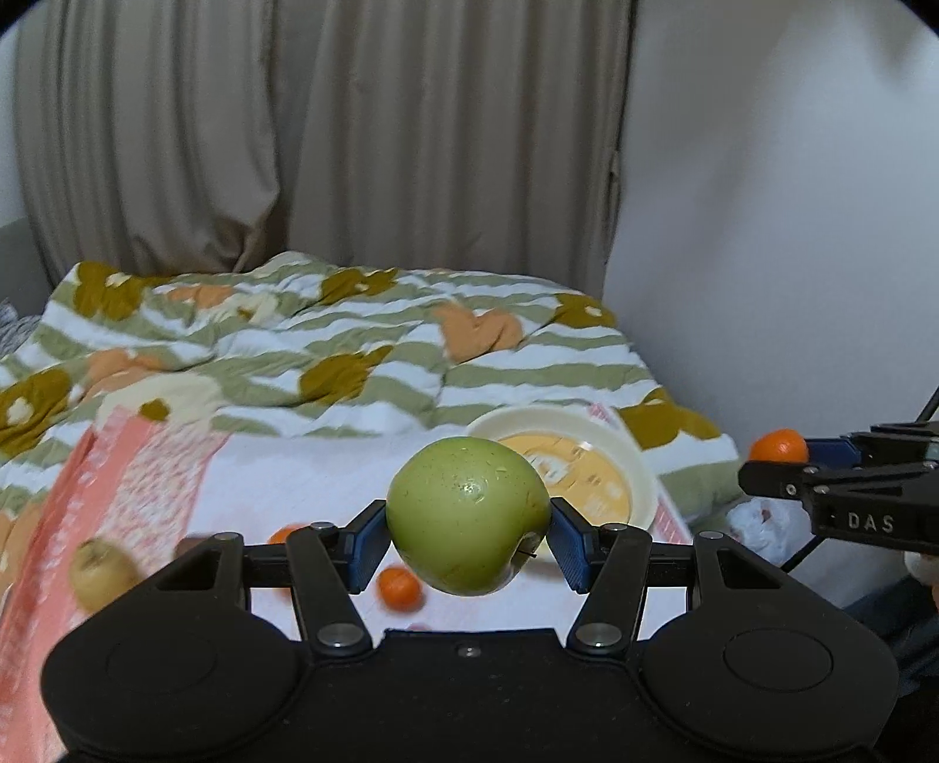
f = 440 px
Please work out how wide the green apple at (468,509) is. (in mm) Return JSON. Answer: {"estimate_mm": 48}
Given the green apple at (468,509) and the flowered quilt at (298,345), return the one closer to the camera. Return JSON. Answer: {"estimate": "green apple"}
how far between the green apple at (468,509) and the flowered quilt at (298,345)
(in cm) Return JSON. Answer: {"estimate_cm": 89.6}
